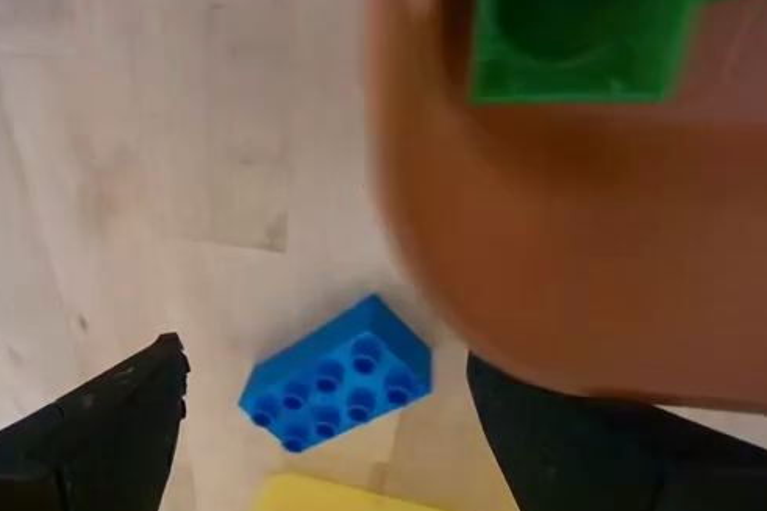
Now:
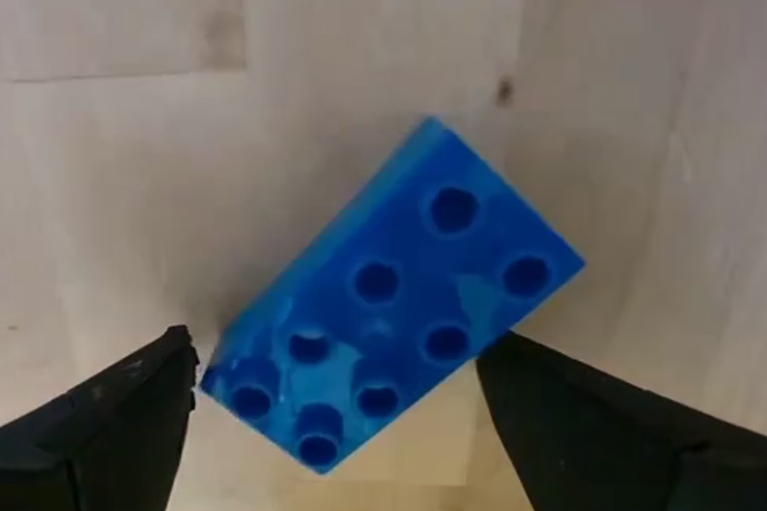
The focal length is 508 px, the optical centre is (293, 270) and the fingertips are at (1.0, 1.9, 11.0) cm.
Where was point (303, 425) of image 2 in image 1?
[288, 433]
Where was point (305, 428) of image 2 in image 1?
[289, 434]
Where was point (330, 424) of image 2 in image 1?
[301, 435]
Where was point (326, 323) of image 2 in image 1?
[301, 395]
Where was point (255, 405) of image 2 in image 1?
[264, 421]
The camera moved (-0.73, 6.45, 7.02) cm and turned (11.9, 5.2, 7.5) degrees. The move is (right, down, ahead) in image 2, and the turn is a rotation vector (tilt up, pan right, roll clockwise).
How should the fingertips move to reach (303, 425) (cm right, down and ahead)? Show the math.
In image 1: (288, 433)
Lens distortion: small
Without the rotation = (288, 433) rotated by (-11.9, -5.2, -7.5) degrees = (270, 563)
Disparity in y = 563 − 425 = 138 px
Pixels from centre = 563 − 270 = 293 px
Depth = (focal length × move down − pixels from centre × move ahead) / disparity = (508 × 6.45 − 293 × 7.02) / 138 = (3276.6 − 2056.86) / 138 = 1219.74 / 138 = 8.8 cm
Right of the camera = (x − centre x) × depth / focal length = (303 − 293) × 8.8 / 508 = 0.2 cm
Down from the camera = (y − centre y) × depth / focal length = (425 − 270) × 8.8 / 508 = 2.7 cm
Offset = (right, down, depth) − fingertips = (0.2, 2.7, 8.8) − (1.0, 1.9, 11.0) = (-0.8, 0.8, -2.2) cm
Is that point where the fingertips would close? yes
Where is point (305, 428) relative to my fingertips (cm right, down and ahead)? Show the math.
In image 1: (289, 434)
Lens distortion: small
Without the rotation = (289, 434) rotated by (-11.9, -5.2, -7.5) degrees = (271, 564)
Disparity in y = 564 − 428 = 136 px
Pixels from centre = 564 − 270 = 294 px
Depth = (focal length × move down − pixels from centre × move ahead) / disparity = (508 × 6.45 − 294 × 7.02) / 136 = (3276.6 − 2063.88) / 136 = 1212.72 / 136 = 8.9 cm
Right of the camera = (x − centre x) × depth / focal length = (305 − 293) × 8.9 / 508 = 0.2 cm
Down from the camera = (y − centre y) × depth / focal length = (428 − 270) × 8.9 / 508 = 2.8 cm
Offset = (right, down, depth) − fingertips = (0.2, 2.8, 8.9) − (1.0, 1.9, 11.0) = (-0.8, 0.9, -2.1) cm
Is that point where the fingertips would close? yes
